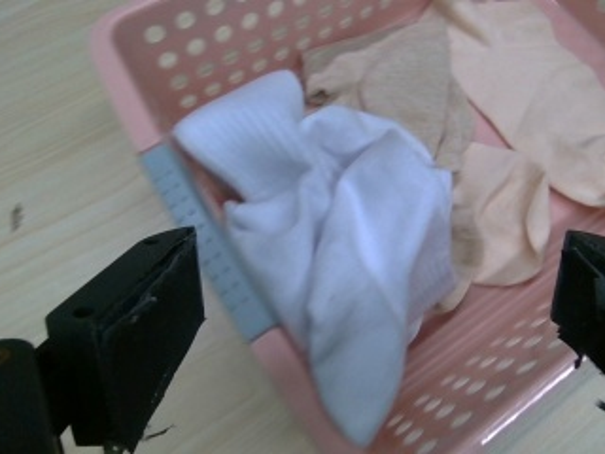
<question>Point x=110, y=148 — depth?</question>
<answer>9.9 inches.</answer>
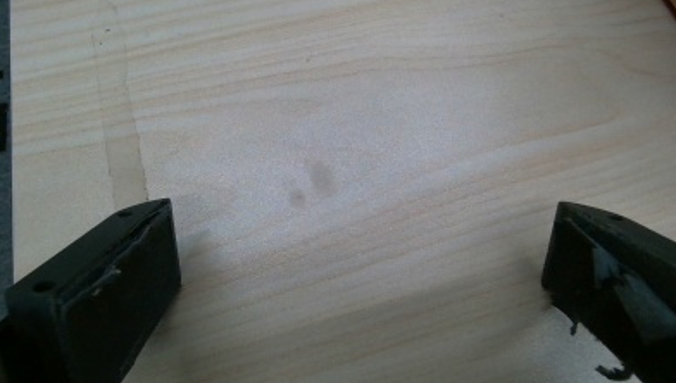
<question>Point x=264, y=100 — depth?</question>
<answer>4.4 inches.</answer>
